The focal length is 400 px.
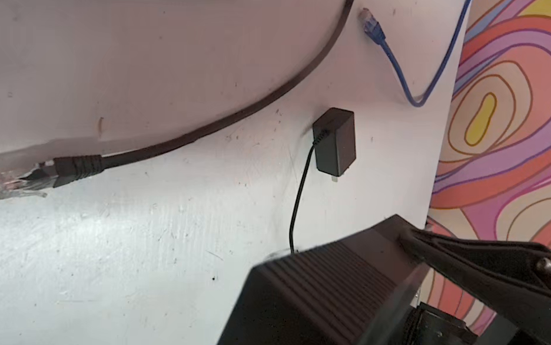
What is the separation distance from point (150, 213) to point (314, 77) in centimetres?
18.1

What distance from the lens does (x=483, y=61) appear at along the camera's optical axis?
72.4 cm

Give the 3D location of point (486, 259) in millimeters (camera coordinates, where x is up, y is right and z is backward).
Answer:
(-37, 97, -187)

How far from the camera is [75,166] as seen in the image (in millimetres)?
180

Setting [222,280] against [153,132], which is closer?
[153,132]

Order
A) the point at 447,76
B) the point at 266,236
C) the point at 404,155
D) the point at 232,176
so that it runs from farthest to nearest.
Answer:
the point at 447,76
the point at 404,155
the point at 266,236
the point at 232,176

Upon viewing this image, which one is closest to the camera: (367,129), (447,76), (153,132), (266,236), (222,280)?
(153,132)

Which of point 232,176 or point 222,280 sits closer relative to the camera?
point 232,176

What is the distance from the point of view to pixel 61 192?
19.2 centimetres

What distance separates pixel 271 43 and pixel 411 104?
295 mm

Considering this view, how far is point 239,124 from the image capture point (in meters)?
0.282

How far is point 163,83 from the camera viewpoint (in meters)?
0.222

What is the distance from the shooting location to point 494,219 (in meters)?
0.749

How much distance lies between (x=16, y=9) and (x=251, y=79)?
0.152 meters

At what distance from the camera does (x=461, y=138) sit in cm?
76.3

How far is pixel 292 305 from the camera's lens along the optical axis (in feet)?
0.299

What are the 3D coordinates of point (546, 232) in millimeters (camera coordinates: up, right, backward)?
(-94, 468, -702)

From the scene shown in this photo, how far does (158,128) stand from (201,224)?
77 mm

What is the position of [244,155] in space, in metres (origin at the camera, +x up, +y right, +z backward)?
(0.013, -0.024, -0.295)

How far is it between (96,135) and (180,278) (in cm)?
11.7

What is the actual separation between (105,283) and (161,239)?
4.0 centimetres

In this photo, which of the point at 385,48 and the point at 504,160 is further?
the point at 504,160

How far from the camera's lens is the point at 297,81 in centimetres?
31.5
